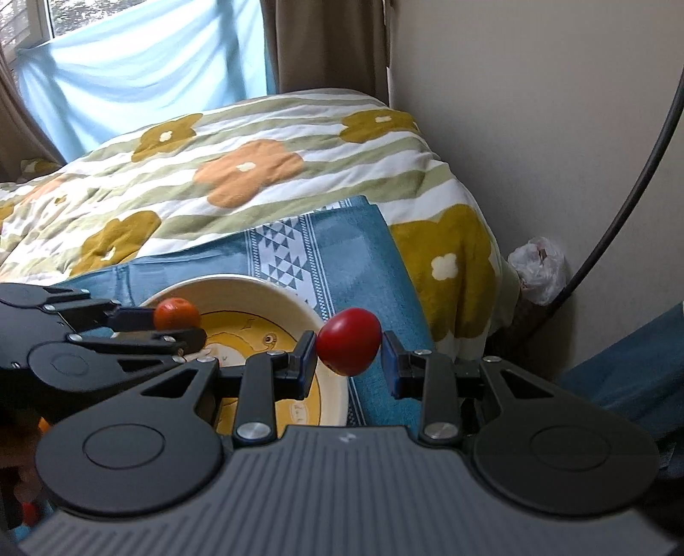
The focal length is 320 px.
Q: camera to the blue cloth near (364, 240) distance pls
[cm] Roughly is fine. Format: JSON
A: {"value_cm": 31}
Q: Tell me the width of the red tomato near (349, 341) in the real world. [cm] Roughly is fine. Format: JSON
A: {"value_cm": 3}
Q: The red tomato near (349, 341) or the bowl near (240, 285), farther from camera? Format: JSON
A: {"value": "bowl"}
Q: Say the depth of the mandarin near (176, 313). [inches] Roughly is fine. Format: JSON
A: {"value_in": 8}
